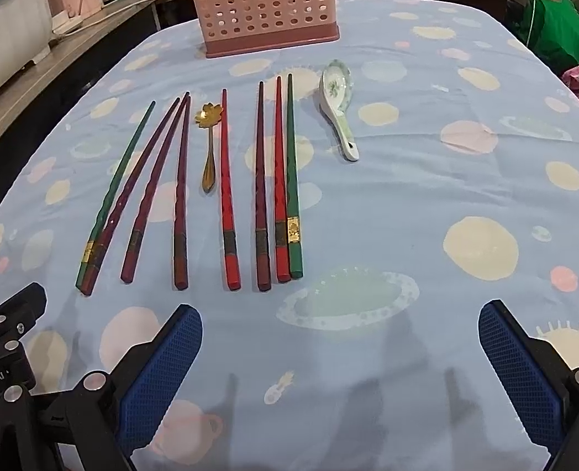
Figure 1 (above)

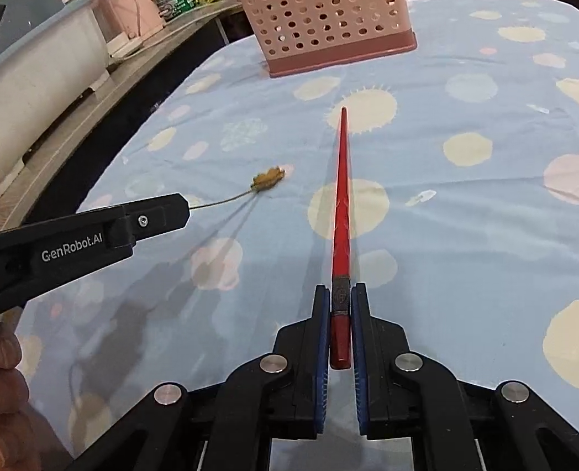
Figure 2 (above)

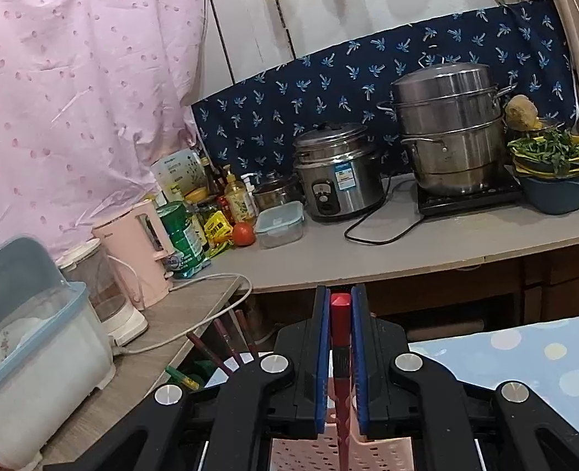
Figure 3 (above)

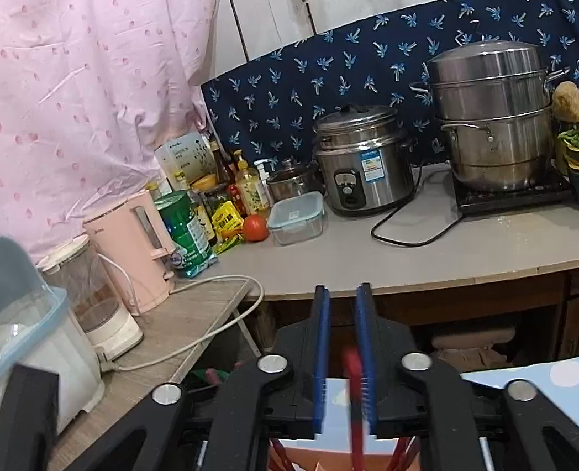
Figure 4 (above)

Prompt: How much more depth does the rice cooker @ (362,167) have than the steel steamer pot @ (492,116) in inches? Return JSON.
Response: {"answer_in": 9.7}

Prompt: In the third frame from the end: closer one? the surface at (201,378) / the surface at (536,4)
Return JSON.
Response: {"answer": "surface at (201,378)"}

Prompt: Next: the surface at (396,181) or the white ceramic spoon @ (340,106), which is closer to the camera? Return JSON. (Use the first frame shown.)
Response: {"answer": "surface at (396,181)"}

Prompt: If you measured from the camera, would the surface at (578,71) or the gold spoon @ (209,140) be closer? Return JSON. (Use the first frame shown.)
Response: {"answer": "gold spoon @ (209,140)"}

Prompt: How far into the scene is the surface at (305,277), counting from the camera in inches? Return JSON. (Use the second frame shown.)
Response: {"answer_in": 7.7}

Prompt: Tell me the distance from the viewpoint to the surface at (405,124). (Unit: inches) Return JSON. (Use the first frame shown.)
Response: {"answer_in": 10.3}

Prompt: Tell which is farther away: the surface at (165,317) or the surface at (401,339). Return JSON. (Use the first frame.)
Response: {"answer": "surface at (165,317)"}

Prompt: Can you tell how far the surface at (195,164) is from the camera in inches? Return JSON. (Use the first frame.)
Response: {"answer_in": 10.8}

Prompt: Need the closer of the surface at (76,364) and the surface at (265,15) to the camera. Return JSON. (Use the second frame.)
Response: {"answer": "surface at (76,364)"}

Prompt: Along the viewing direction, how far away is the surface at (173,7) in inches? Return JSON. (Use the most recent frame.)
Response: {"answer_in": 37.9}

